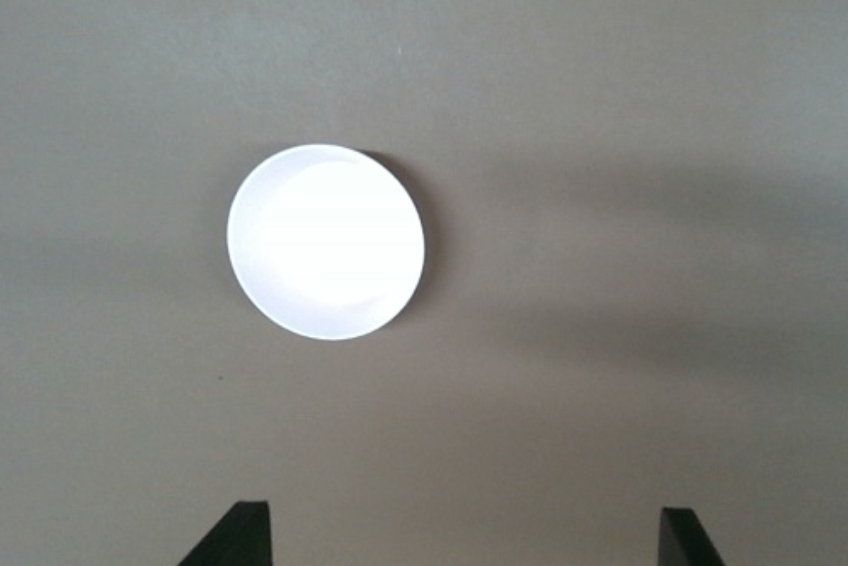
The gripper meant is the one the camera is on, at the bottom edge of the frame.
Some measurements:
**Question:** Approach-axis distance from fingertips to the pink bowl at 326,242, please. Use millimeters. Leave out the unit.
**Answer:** 285

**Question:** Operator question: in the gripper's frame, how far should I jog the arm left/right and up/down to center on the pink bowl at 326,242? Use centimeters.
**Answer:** 11.2 left, 7.3 up

